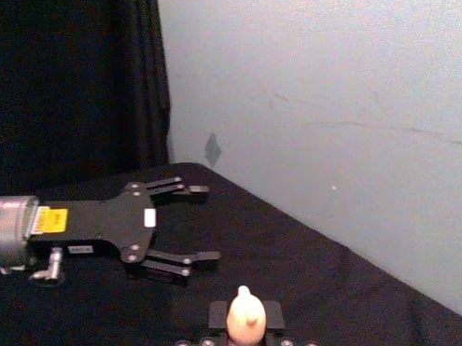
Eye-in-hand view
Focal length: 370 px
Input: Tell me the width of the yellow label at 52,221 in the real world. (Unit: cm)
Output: 2.4 cm
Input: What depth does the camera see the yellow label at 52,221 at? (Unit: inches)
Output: 11.6 in
